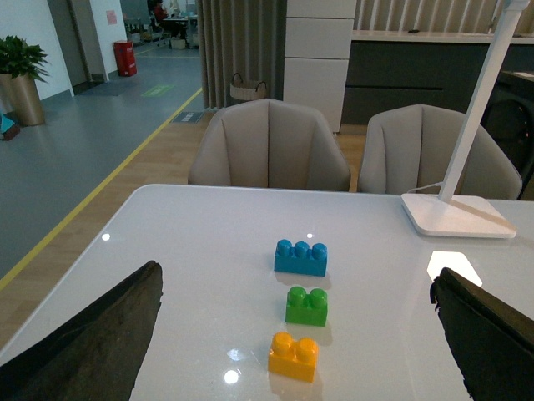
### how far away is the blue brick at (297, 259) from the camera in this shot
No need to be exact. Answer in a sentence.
The blue brick at (297, 259) sits about 0.60 m away.

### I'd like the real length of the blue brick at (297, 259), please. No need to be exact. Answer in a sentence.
It measures roughly 0.09 m.

